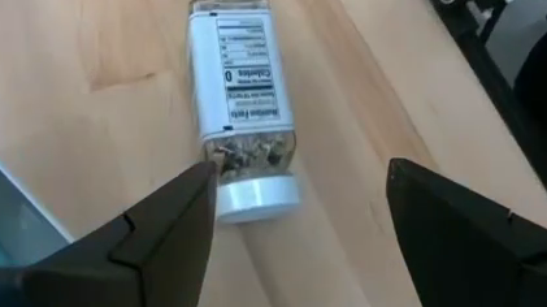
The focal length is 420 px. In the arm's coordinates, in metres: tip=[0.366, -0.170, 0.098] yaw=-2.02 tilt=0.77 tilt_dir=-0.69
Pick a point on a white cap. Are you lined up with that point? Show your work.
White cap: at (255, 195)
Where the gripper would land if lowered vertically: (251, 213)
Offset right in the picture ~ 0.001 m
Offset up in the picture ~ 0.007 m
Picture right, in the arm's axes = (cos(yaw), sin(yaw)) = (cos(-2.02), sin(-2.02)) = (-0.434, -0.901)
Picture up, in the arm's axes = (-sin(yaw), cos(yaw)) = (0.901, -0.434)
Move = offset right * picture right + offset up * picture up = 0.001 * (-0.434, -0.901) + 0.007 * (0.901, -0.434) = (0.006, -0.004) m
Goal = tip + move = (0.366, -0.170) + (0.006, -0.004) = (0.372, -0.174) m
Distance to move = sqrt(0.006**2 + (-0.004)**2) = 0.007 m
Lined up (within 0.02 m)? 0.007 < 0.02, so yes
